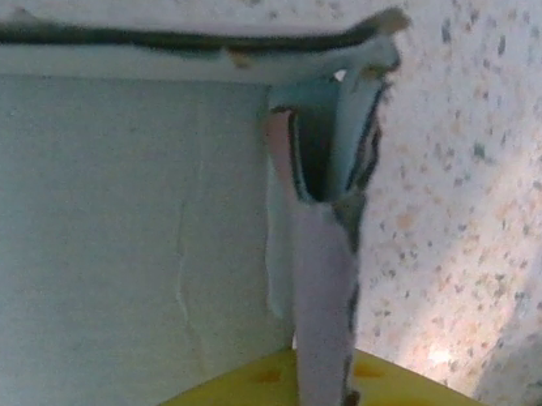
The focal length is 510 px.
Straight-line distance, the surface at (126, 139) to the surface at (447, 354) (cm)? 10cm
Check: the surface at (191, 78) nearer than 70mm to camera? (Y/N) N
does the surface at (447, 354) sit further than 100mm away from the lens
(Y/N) Y
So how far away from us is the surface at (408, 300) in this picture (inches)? 5in
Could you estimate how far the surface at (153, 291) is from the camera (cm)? 12cm
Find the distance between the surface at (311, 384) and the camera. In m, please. 0.06m
